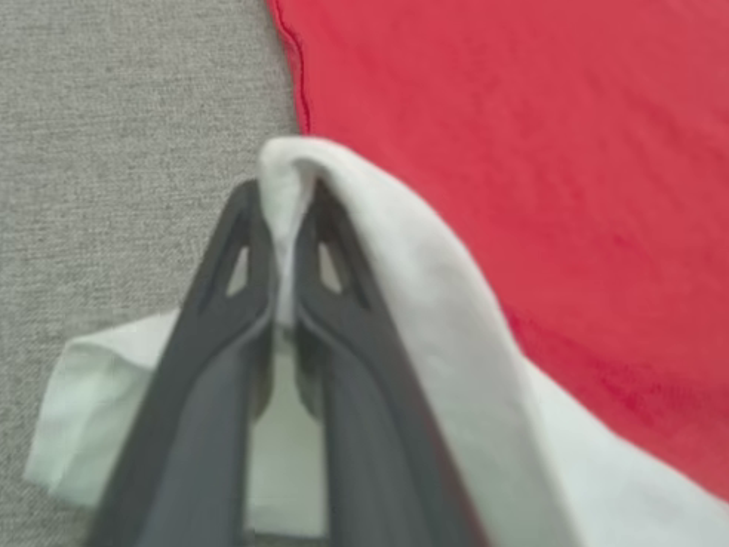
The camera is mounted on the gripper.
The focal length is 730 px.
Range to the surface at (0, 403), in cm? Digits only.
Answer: 15.1
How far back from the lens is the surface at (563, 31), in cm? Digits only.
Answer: 24.7
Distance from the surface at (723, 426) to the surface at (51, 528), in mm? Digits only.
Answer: 145
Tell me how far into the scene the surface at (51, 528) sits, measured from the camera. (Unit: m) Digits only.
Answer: 0.143
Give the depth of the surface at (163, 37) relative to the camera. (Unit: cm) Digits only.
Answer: 21.1
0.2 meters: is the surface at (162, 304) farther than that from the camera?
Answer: no
